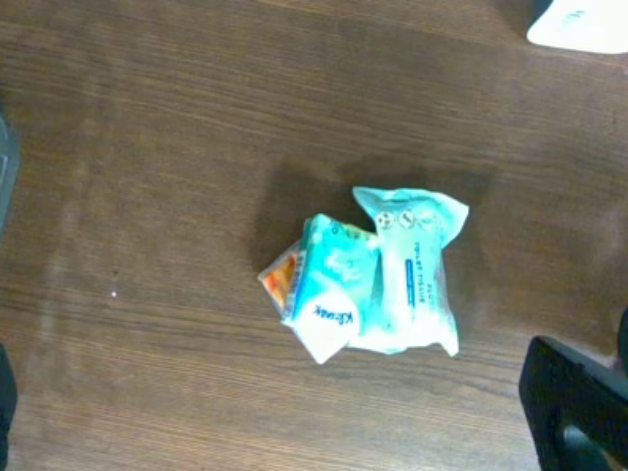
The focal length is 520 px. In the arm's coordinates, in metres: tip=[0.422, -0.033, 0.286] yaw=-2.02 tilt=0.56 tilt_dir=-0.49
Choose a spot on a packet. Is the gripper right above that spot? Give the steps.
Packet: pixel (419, 217)
Spot straight below the gripper: (260, 274)
Offset right in the image ≈ 0.109 m
Offset up in the image ≈ 0.040 m
Image right, in the arm's axes = (cos(yaw), sin(yaw)) = (cos(-2.02), sin(-2.02)) = (-0.434, -0.901)
Image up, in the arm's axes = (-sin(yaw), cos(yaw)) = (0.901, -0.434)
Move = offset right × image right + offset up × image up = 0.109 × (-0.434, -0.901) + 0.040 × (0.901, -0.434) = (-0.011, -0.116) m
New position = tip + move = (0.422, -0.033) + (-0.011, -0.116) = (0.411, -0.149) m
Distance to move = √((-0.011)² + (-0.116)²) = 0.117 m
Lined up (within 0.02 m)? 0.117 ≥ 0.02, so no
